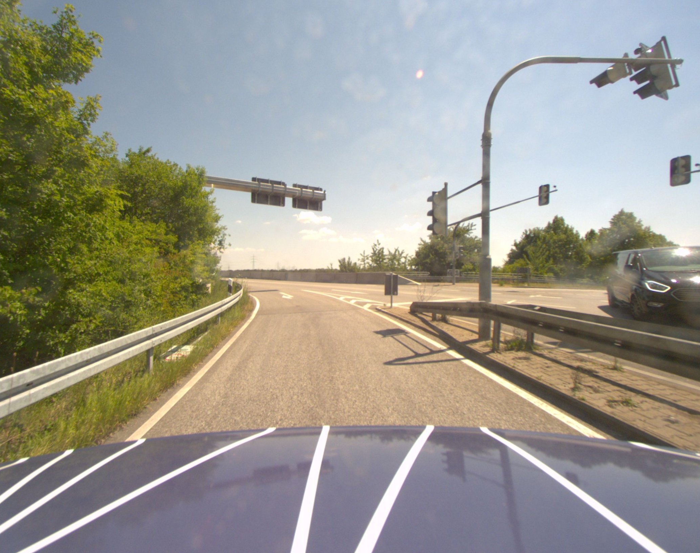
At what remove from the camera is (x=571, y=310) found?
1156 centimetres

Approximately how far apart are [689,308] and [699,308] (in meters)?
0.17

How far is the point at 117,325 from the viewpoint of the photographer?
531 cm

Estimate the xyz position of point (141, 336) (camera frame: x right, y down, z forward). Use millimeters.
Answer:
(-4595, 1307, 6405)

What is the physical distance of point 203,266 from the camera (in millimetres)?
13110

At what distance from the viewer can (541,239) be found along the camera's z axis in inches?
1523

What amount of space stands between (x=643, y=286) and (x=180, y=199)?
16046 millimetres

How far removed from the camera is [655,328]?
27.4 feet

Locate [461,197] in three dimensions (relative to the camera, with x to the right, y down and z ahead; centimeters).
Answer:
(242, -175, 701)

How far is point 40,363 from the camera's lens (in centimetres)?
381

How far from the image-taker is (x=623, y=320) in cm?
951

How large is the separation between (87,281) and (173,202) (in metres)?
10.1

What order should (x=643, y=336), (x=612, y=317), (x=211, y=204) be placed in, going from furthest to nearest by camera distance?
(x=211, y=204) → (x=612, y=317) → (x=643, y=336)

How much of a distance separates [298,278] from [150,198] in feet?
95.1

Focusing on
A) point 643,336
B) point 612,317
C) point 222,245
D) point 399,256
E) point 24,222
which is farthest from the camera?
point 399,256

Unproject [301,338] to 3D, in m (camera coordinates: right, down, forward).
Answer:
(-1.24, 1.52, 7.54)

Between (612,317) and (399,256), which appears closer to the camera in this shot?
(612,317)

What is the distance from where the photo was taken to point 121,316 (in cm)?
618

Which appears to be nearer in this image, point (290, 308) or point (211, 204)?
point (290, 308)

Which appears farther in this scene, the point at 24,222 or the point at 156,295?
the point at 156,295

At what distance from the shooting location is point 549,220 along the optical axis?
40.4 m

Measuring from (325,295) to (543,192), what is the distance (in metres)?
15.9

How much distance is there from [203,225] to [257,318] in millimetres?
6146
